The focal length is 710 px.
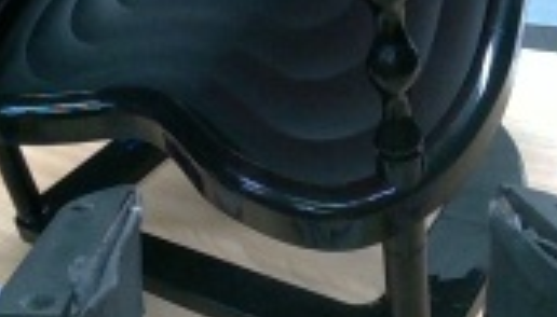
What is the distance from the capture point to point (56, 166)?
0.483 meters

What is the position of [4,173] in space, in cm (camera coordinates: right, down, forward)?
(-15.7, 0.9, 39.8)

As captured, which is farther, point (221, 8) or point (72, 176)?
point (72, 176)

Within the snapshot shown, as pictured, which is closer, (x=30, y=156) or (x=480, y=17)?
(x=480, y=17)

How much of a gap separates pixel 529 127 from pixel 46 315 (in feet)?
1.344

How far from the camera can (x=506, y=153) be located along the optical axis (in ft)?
1.316

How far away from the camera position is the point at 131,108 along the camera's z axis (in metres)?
0.305

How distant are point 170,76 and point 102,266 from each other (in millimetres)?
240

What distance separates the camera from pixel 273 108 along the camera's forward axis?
0.282 meters

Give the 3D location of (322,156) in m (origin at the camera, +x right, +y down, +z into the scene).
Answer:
(0.016, 0.000, 0.256)

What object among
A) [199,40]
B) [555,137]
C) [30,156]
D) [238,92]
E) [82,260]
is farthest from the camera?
[30,156]

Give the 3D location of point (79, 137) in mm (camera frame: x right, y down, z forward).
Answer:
(-92, -9, 322)

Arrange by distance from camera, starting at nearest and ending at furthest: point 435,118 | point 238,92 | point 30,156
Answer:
point 435,118, point 238,92, point 30,156

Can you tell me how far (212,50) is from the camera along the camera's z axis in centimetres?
31.5

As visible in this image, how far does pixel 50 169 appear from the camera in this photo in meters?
0.482

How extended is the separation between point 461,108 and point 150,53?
0.502ft

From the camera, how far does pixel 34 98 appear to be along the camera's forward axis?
32.6cm

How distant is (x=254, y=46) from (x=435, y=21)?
0.077 metres

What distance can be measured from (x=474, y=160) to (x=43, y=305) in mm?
198

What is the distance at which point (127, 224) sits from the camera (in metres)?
0.094

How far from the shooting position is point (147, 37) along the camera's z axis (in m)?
0.339

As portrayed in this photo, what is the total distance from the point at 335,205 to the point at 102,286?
0.537ft

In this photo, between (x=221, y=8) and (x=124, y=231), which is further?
(x=221, y=8)
